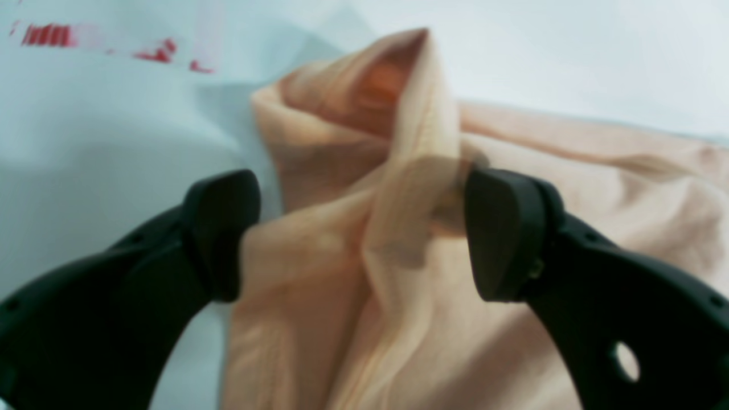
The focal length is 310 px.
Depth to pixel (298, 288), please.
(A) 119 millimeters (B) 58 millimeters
(A)
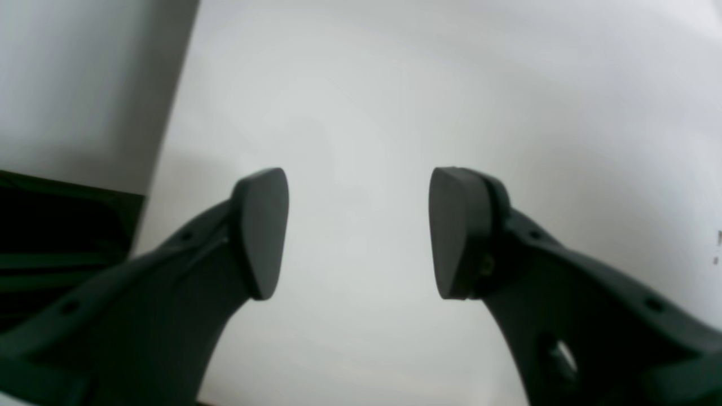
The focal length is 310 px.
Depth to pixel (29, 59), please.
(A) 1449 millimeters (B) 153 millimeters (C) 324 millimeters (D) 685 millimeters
(C)
